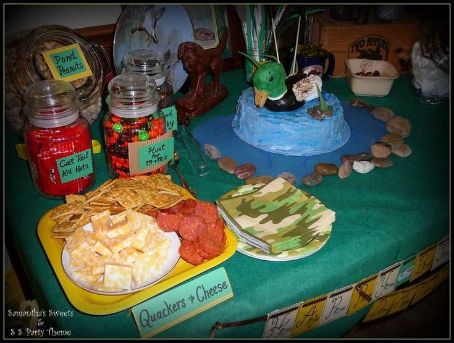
Q: What's the span of the white oval plate @ 134,288 along its longest direction?
A: around 19.3 cm
Q: Give me the width of the yellow serving tray, please.
A: around 30.2 cm
Q: Looking at the picture, what's the actual width of the glass jar with red candy @ 58,140?
A: around 12.3 cm
Q: longest dimension the glass jar with red candy @ 58,140
A: around 22.0 cm
Q: Distance, the glass jar with red candy @ 58,140 to the white oval plate @ 134,288?
A: around 34.4 cm
Q: Okay, and how long is the blue frosted cake?
A: around 28.1 cm
